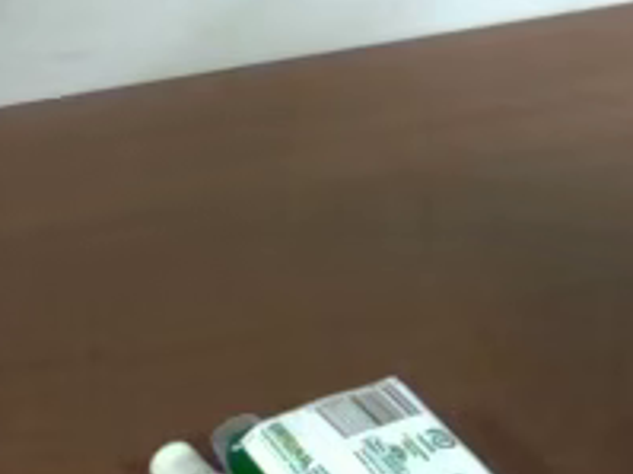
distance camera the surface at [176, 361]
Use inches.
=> It's 15.4 inches away.
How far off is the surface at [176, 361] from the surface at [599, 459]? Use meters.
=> My estimate is 0.147 meters.
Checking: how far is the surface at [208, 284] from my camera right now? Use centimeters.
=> The surface at [208, 284] sits about 43.3 centimeters away.
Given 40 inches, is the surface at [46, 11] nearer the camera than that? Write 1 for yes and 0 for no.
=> 1
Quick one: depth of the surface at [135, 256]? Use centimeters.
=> Looks like 45.5 centimeters.
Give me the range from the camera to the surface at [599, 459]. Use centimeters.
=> Roughly 34.2 centimeters from the viewpoint.
